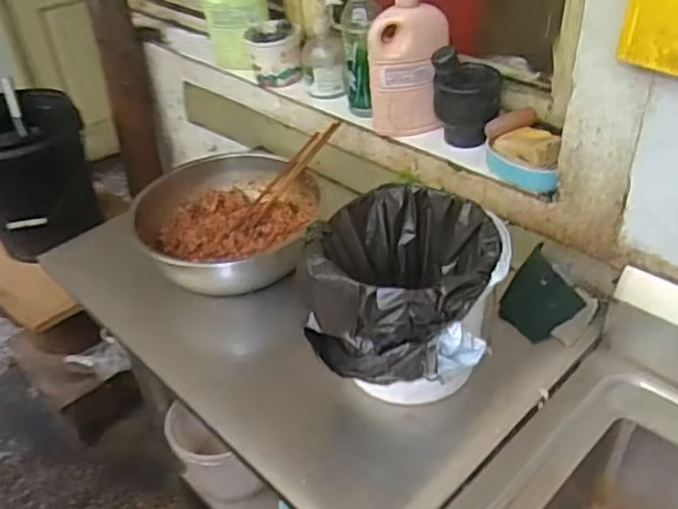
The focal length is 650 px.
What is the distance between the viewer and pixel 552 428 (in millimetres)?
804

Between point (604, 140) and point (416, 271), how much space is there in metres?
0.290

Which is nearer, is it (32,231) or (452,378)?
(452,378)

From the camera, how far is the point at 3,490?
1.679 metres

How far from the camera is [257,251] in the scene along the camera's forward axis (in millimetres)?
1011

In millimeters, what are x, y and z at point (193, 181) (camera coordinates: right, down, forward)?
(-259, -130, 1163)

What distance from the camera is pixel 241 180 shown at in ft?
3.846

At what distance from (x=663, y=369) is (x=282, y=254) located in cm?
56.4

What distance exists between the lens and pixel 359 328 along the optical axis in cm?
72.5

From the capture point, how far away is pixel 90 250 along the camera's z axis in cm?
118.1

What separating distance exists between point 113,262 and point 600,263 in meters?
0.830

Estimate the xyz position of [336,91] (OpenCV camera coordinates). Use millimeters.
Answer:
(-4, -298, 1197)

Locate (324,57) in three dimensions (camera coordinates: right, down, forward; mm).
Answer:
(-26, -361, 1198)

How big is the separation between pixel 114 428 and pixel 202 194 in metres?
0.882

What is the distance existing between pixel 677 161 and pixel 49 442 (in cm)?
167.7

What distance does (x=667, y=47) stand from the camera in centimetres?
67.6

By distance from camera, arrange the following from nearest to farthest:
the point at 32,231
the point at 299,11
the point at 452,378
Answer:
1. the point at 452,378
2. the point at 299,11
3. the point at 32,231

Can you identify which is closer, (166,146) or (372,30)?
(372,30)

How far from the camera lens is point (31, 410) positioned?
1.875 meters

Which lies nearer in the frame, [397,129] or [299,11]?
[397,129]

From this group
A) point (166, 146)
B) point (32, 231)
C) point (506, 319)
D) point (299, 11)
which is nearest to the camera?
point (506, 319)

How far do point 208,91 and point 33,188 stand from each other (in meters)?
0.458

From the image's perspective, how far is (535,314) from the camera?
0.909 m
